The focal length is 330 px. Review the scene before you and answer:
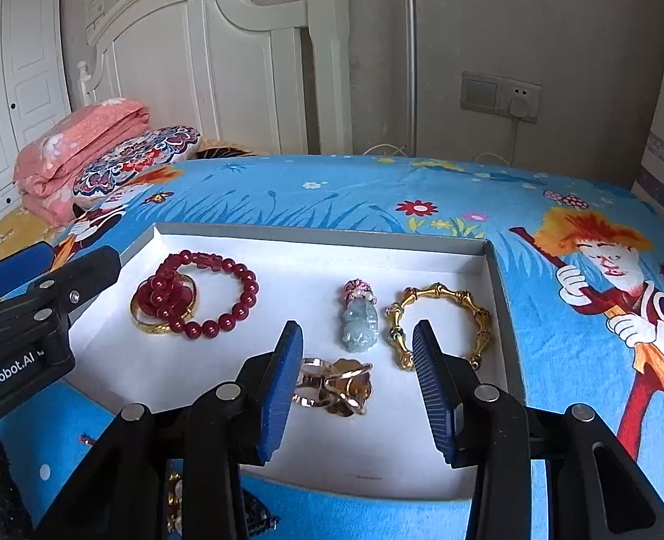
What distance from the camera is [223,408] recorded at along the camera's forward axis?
0.234 feet

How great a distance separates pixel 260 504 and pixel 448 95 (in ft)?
2.450

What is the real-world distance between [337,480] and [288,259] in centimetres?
16.3

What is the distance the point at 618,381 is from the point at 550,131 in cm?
61.9

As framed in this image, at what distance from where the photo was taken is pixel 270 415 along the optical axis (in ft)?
0.241

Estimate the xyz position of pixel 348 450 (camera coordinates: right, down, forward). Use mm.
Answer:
(6, 89, 143)

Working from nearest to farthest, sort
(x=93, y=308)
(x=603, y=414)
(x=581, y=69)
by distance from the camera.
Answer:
1. (x=603, y=414)
2. (x=93, y=308)
3. (x=581, y=69)

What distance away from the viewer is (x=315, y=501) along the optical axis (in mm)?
124

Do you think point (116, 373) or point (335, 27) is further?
point (335, 27)

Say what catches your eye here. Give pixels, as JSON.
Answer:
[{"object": "gold bamboo-link bracelet", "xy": [440, 325]}]

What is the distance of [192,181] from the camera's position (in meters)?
0.405

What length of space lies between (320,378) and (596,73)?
74.7 cm

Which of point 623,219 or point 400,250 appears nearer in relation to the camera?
point 400,250

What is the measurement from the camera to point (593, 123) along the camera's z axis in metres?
0.478

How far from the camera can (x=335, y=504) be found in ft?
0.404

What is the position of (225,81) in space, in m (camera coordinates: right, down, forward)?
(-0.317, -0.531, 0.794)

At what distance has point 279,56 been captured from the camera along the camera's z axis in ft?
2.232

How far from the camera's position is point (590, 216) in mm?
284
